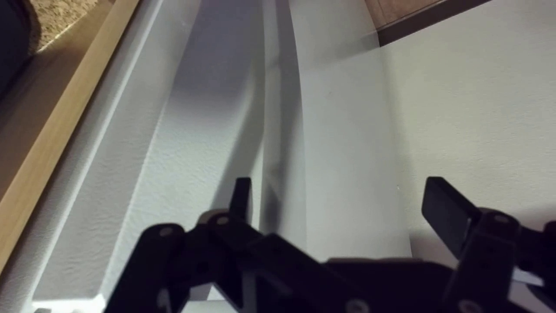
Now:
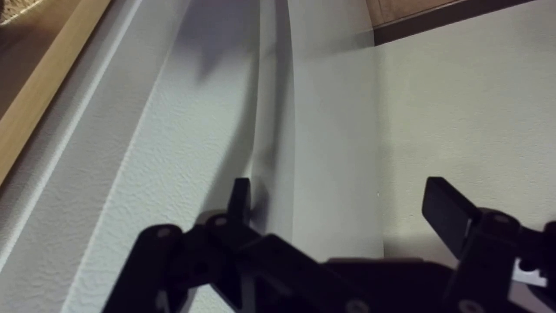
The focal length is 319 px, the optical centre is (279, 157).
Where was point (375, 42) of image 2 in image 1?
[380, 43]
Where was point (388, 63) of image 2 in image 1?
[395, 61]
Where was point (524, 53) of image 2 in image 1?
[532, 34]
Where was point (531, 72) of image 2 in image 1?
[541, 53]
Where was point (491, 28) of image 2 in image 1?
[495, 15]
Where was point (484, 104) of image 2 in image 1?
[497, 89]
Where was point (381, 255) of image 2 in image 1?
[404, 250]
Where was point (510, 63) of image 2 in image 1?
[518, 46]
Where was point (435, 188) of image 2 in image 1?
on the gripper
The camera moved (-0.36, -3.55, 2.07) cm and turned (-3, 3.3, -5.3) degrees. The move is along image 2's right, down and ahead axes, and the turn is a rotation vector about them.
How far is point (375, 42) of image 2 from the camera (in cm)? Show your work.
Same point in image 1: (380, 43)
Lens distortion: small
Corrected for the turn = (380, 43) rotated by (3, -3.3, 5.3) degrees = (373, 35)
Parallax in y = 35 - 42 = -7 px, too small to triangulate
Depth ≈ 121.8 cm
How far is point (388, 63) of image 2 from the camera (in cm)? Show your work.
Same point in image 1: (395, 61)
Lens distortion: small
Corrected for the turn = (395, 61) rotated by (3, -3.3, 5.3) degrees = (385, 55)
Parallax in y = 55 - 63 = -8 px, too small to triangulate
Depth ≈ 114.6 cm
